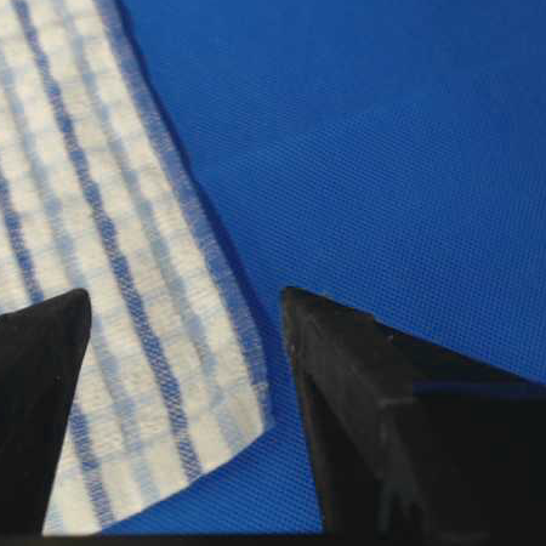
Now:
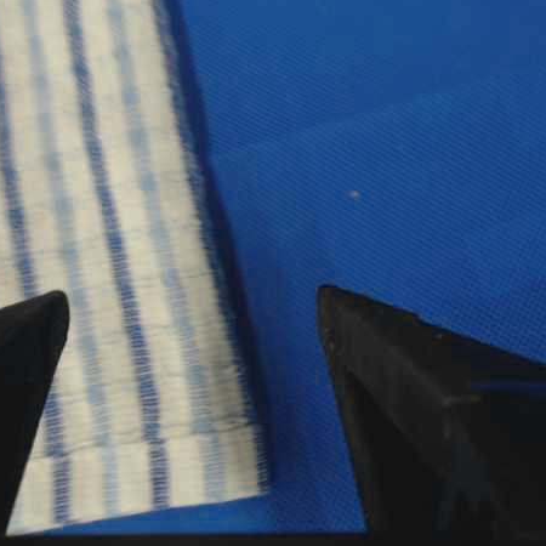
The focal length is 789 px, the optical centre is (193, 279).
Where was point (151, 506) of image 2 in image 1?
out of view
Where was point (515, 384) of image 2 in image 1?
on the gripper
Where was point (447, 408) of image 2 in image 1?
on the gripper
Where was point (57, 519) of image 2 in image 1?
out of view
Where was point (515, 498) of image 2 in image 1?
on the gripper
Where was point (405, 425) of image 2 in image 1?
on the gripper
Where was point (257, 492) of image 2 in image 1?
out of view
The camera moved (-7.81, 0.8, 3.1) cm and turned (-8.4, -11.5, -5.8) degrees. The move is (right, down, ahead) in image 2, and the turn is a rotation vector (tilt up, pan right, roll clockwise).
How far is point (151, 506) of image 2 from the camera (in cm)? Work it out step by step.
In image 1: out of view, so can't triangulate
Estimated depth ≈ 19.3 cm
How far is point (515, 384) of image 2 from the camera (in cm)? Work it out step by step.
In image 1: it moves with the camera, so can't triangulate
Estimated depth ≈ 9.1 cm
